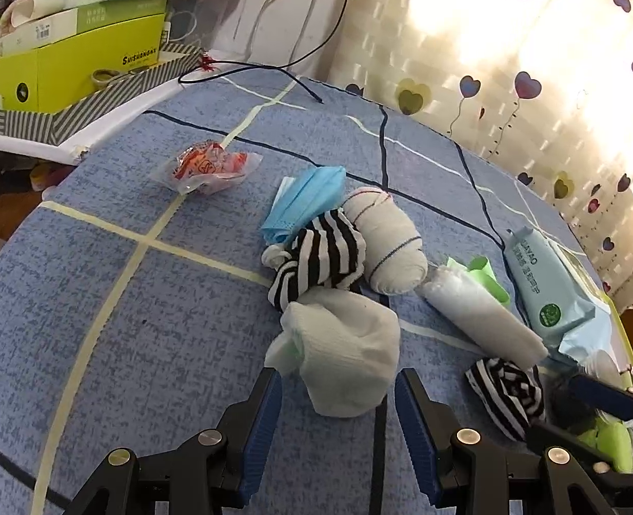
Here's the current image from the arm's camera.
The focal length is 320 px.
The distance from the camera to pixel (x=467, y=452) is 62 mm.
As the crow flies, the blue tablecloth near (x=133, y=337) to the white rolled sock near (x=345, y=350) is 110 mm.
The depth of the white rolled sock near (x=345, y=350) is 130 mm.
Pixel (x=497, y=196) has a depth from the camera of 455 mm.
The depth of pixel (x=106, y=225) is 180 mm.
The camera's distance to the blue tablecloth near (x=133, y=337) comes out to 142 mm.
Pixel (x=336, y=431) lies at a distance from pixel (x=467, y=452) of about 96 mm.
